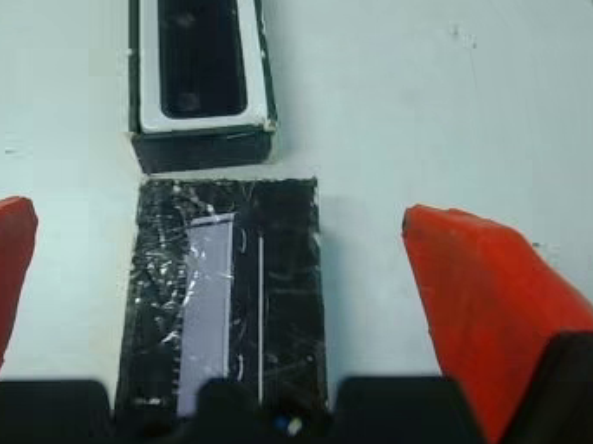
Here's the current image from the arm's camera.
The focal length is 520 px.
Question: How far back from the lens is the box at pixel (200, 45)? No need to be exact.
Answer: 0.18 m

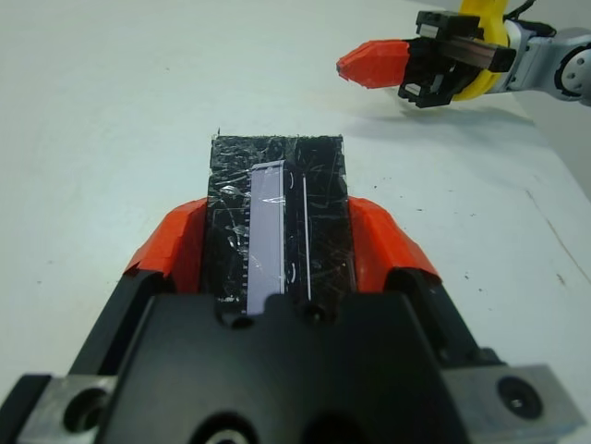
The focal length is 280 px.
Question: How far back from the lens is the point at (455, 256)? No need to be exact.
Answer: 0.16 m

